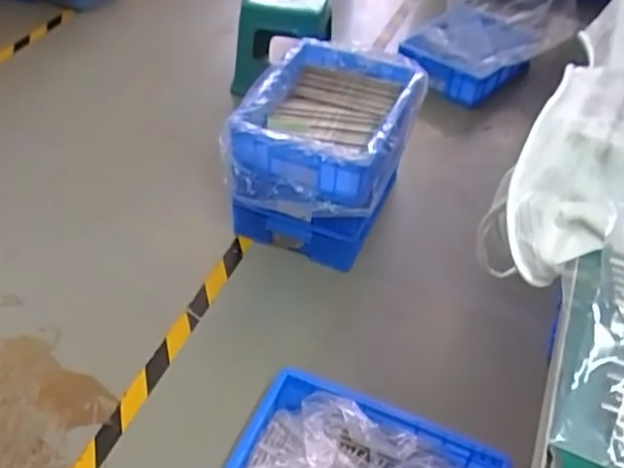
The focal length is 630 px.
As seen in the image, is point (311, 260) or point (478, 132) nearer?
point (311, 260)

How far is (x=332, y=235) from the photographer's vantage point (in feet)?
4.309

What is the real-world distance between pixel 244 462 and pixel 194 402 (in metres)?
0.672

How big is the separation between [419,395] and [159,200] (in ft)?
2.851

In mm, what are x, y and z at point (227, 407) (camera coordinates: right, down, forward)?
(-218, 446, 1615)

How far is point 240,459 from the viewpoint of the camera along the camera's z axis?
0.995m

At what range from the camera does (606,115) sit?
0.486 m

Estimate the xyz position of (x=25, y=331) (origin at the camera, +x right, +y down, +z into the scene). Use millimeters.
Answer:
(-571, 194, 1242)

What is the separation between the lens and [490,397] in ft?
4.963

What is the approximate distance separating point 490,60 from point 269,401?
3.531 feet

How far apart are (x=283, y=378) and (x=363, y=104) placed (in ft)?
2.033

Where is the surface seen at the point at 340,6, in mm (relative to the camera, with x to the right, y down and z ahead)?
(111, -884, 2463)

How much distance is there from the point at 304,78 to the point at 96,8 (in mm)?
957

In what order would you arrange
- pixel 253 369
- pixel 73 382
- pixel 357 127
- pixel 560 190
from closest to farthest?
1. pixel 560 190
2. pixel 73 382
3. pixel 357 127
4. pixel 253 369

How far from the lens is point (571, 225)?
0.438 m

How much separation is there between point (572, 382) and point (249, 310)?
1.263 m

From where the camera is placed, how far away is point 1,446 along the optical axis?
1.071 m

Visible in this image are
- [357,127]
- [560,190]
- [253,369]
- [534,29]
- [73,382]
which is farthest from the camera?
[534,29]

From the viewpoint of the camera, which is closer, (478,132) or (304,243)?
(304,243)

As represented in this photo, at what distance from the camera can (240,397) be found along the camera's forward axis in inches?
63.44

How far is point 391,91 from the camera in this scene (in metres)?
1.355

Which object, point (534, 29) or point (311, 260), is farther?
point (534, 29)

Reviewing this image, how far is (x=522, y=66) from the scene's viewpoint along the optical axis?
5.743ft
